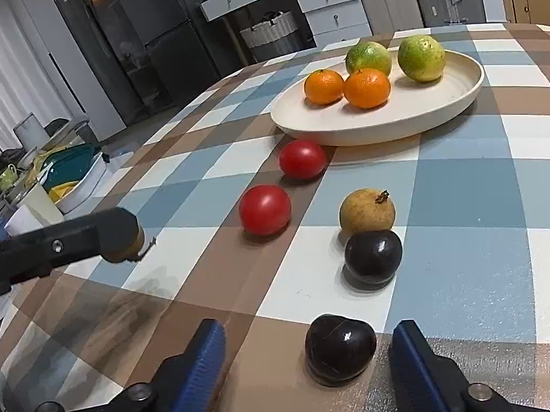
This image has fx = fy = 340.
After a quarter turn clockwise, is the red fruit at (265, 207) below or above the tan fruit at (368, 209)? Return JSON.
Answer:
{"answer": "above"}
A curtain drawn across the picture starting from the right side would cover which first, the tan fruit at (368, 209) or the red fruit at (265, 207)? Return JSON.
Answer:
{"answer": "the tan fruit"}
